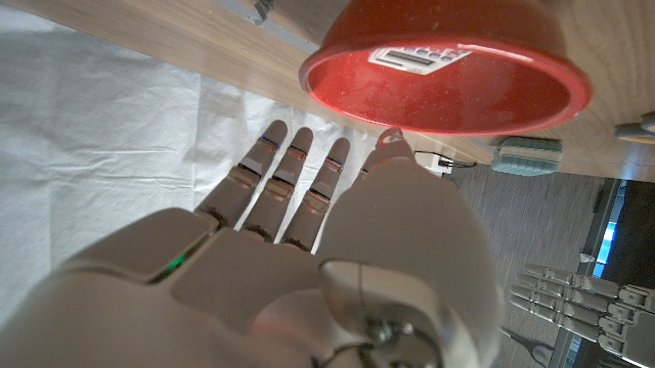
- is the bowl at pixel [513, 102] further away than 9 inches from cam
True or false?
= false
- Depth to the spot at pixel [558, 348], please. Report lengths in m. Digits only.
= 1.379
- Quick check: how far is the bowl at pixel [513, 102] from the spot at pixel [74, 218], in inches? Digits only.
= 21.4
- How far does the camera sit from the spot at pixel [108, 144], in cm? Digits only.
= 34.8
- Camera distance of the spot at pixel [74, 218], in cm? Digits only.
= 34.0
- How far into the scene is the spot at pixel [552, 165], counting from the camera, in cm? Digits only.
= 34.7
